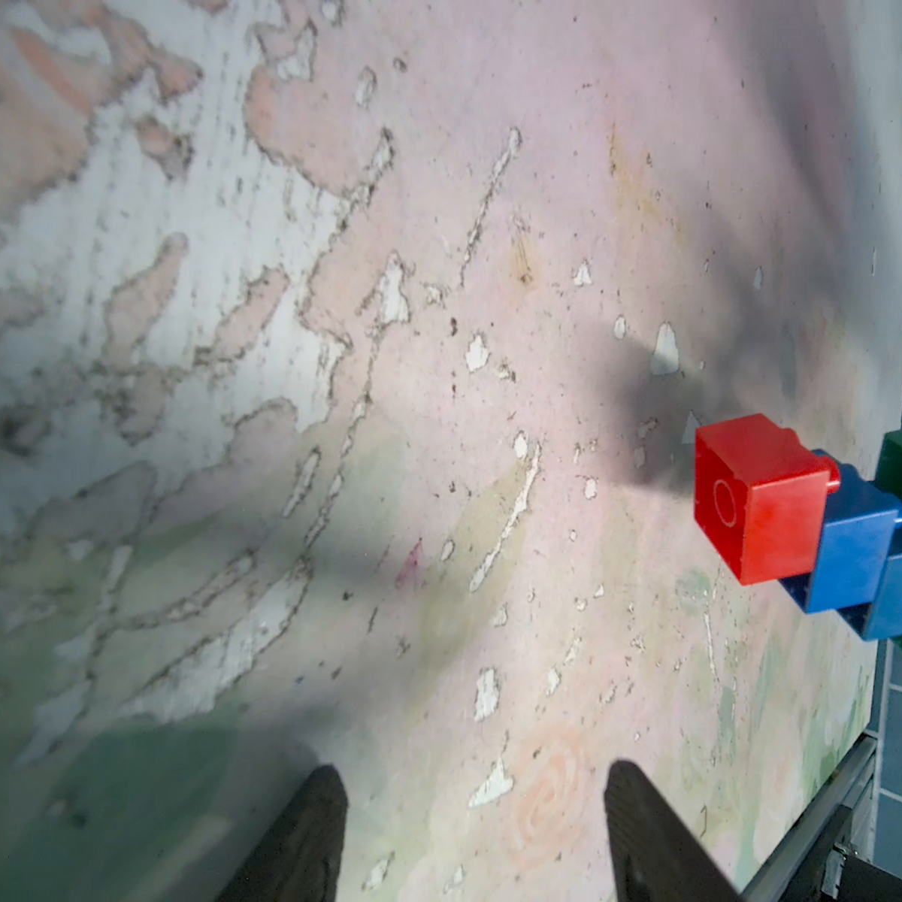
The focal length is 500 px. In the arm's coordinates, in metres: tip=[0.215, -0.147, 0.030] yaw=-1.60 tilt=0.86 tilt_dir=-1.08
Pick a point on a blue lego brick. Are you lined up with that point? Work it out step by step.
Blue lego brick: pixel (863, 512)
Going straight down, the gripper lands at: (411, 729)
Error right in the picture ≈ 0.093 m
Error up in the picture ≈ 0.041 m
Picture right, in the arm's axes = (cos(yaw), sin(yaw)) = (cos(-1.60), sin(-1.60)) = (-0.029, -1.000)
Picture up, in the arm's axes = (-sin(yaw), cos(yaw)) = (1.000, -0.029)
Move = error right · picture right + error up · picture up = 0.093 · (-0.029, -1.000) + 0.041 · (1.000, -0.029) = (0.038, -0.094) m
Target = tip + move = (0.215, -0.147) + (0.038, -0.094) = (0.253, -0.241) m
Distance to move = √(0.038² + (-0.094)²) = 0.101 m
Lined up (within 0.02 m)? 0.101 ≥ 0.02, so no
